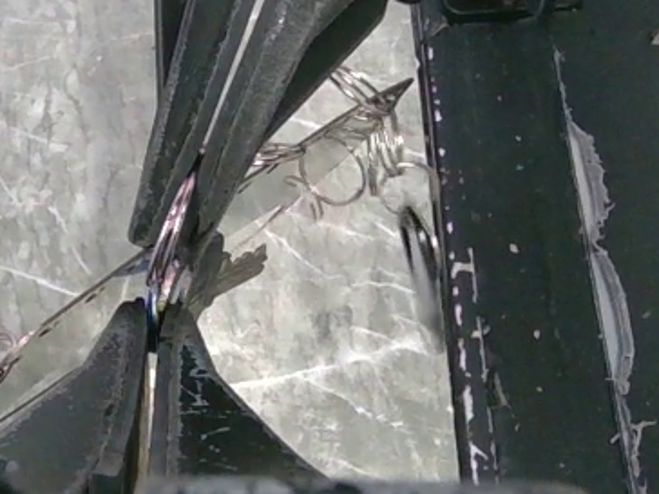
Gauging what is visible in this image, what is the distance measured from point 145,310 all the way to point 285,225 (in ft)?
0.84

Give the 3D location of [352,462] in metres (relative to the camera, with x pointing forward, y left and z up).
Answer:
(0.345, -0.008, -0.093)

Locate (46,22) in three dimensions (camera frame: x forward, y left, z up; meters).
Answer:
(0.441, 0.168, 0.134)

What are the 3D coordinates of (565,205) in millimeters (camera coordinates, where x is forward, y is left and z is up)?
(386, -107, 20)

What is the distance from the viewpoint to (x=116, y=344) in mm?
116

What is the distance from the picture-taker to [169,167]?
4.83 inches

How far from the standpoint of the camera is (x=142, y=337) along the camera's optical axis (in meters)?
0.12

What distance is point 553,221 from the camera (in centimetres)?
38.3

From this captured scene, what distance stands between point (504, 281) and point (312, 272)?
0.09 m

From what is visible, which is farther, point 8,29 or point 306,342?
point 8,29

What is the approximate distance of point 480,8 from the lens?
424 mm

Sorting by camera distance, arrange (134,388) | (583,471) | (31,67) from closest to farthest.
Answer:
1. (134,388)
2. (583,471)
3. (31,67)

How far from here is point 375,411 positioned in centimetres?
35.3

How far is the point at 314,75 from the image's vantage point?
157 millimetres

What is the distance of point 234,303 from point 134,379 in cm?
27.2

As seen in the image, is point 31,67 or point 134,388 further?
point 31,67

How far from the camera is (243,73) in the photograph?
119 mm

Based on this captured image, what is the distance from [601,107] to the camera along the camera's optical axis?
404 millimetres

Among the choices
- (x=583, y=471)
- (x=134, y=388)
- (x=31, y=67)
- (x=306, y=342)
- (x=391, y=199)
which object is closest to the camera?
(x=134, y=388)

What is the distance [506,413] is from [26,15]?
13.47 inches

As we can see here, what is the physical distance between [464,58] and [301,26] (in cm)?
31.7
